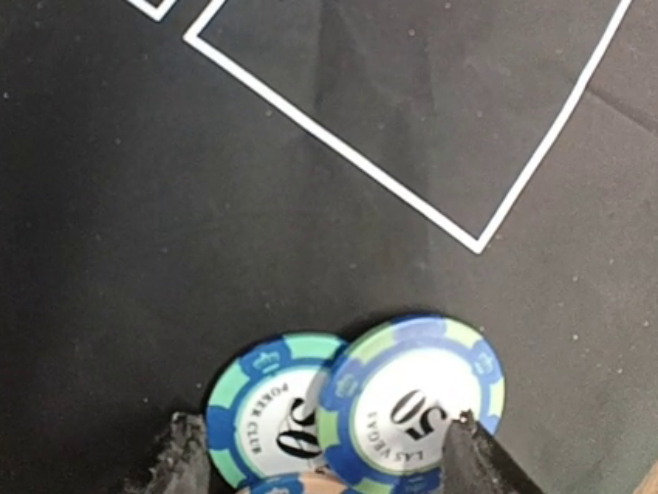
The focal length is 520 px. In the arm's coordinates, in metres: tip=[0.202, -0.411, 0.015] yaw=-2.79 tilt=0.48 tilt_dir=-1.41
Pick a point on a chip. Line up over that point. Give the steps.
Chip: pixel (421, 370)
Going straight down, the gripper lands at: (325, 442)
Error right in the picture ≈ 0.018 m
Error up in the picture ≈ 0.016 m
Picture right, in the arm's axes = (cos(yaw), sin(yaw)) = (cos(-2.79), sin(-2.79)) = (-0.939, -0.344)
Picture up, in the arm's axes = (-sin(yaw), cos(yaw)) = (0.344, -0.939)
Move = error right × picture right + error up × picture up = 0.018 × (-0.939, -0.344) + 0.016 × (0.344, -0.939) = (-0.011, -0.021) m
New position = tip + move = (0.202, -0.411) + (-0.011, -0.021) = (0.191, -0.432) m
Length of the move = √((-0.011)² + (-0.021)²) = 0.024 m
Lined up already (within 0.02 m)? 0.024 ≥ 0.02, so no
